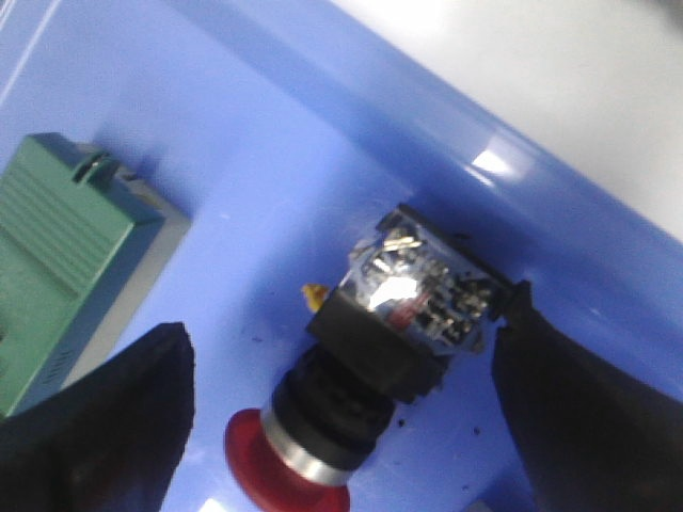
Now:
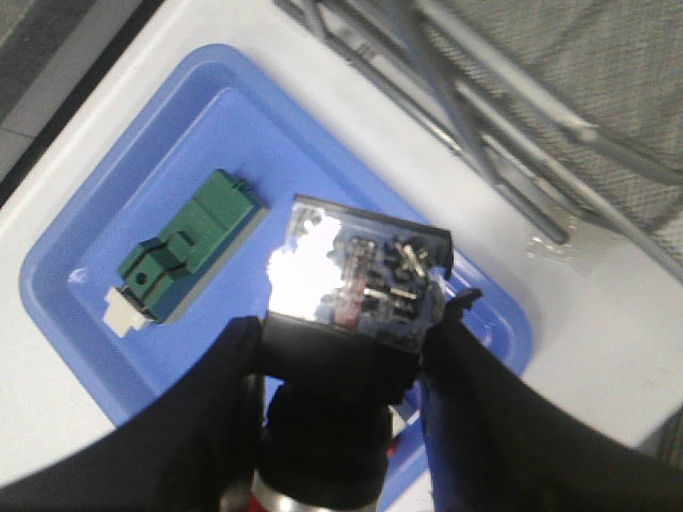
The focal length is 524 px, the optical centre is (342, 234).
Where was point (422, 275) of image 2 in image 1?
moved
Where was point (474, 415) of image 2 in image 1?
on the gripper
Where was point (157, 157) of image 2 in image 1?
out of view
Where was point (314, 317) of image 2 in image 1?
moved
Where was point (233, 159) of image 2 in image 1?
[86, 103]
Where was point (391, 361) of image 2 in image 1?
moved
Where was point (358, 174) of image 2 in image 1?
[425, 104]
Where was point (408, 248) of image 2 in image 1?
moved
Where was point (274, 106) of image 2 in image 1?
out of view
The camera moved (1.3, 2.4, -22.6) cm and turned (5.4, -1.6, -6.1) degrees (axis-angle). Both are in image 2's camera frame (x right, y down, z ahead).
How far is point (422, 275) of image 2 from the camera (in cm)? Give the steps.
Same point in image 1: it moved, so can't triangulate
Depth ≈ 10.6 cm
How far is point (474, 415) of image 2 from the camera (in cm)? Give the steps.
Same point in image 1: it moves with the camera, so can't triangulate
Depth ≈ 8.2 cm
